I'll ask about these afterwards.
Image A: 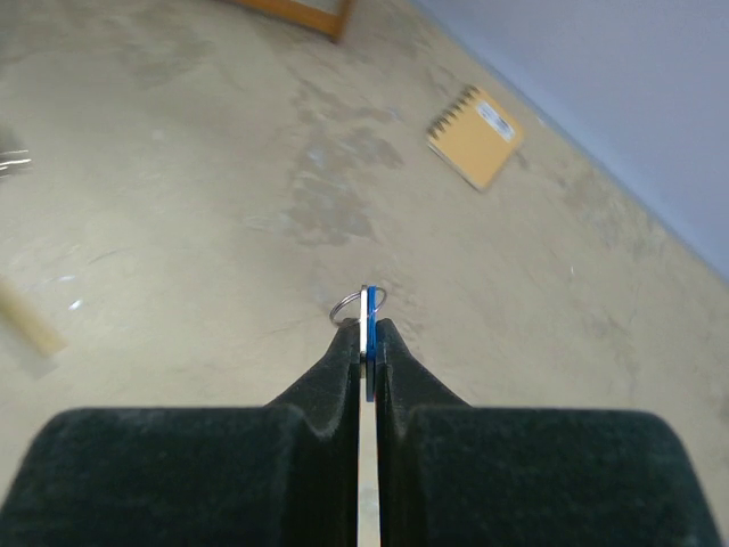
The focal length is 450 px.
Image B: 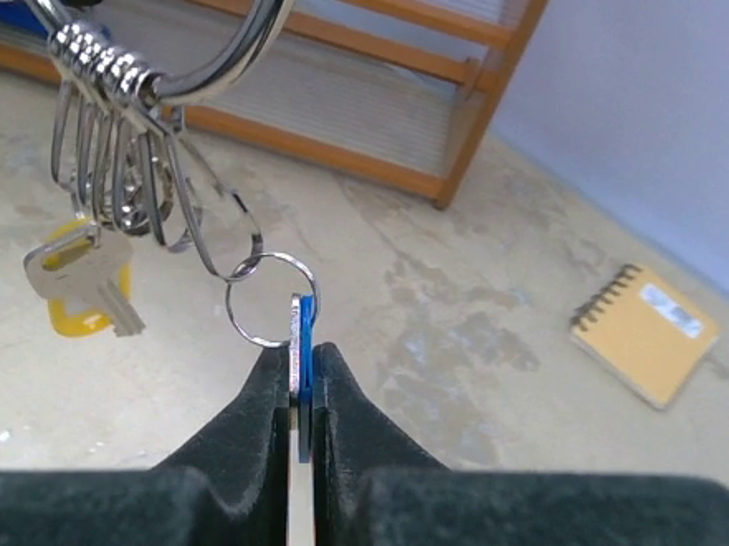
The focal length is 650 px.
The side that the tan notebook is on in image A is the right.
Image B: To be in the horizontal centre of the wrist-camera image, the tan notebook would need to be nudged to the left.
